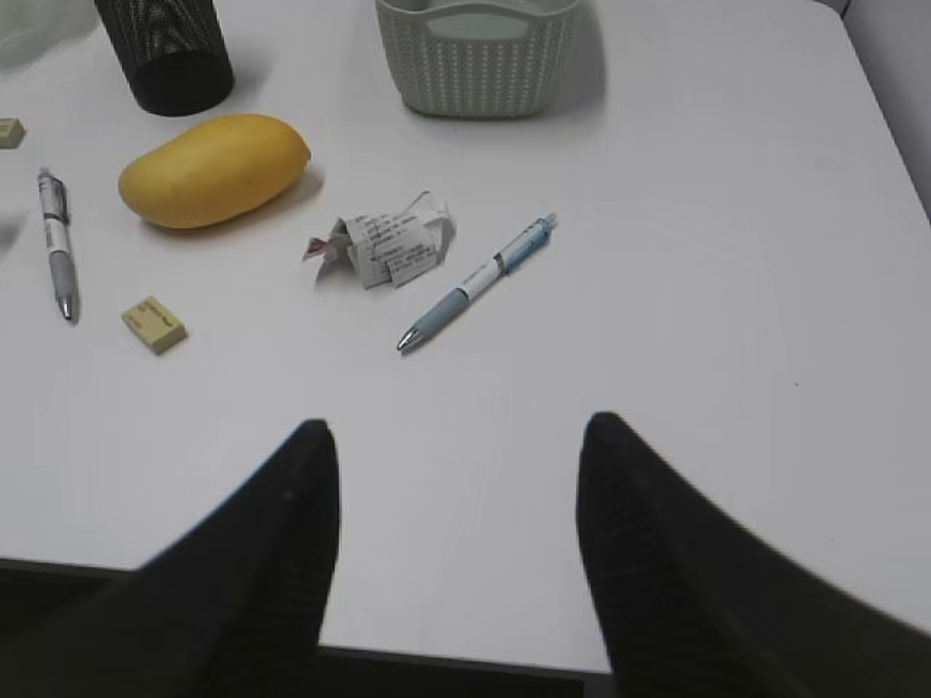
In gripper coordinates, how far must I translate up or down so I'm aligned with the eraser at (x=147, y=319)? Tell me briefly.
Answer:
It's 9.4 cm down in the gripper's frame.
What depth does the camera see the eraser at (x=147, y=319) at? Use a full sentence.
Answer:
From the viewpoint of this photo, the eraser at (x=147, y=319) is 40.8 cm away.
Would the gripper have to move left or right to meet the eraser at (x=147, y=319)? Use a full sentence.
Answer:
Aligning the TCP with the eraser at (x=147, y=319) requires a shift to the left.
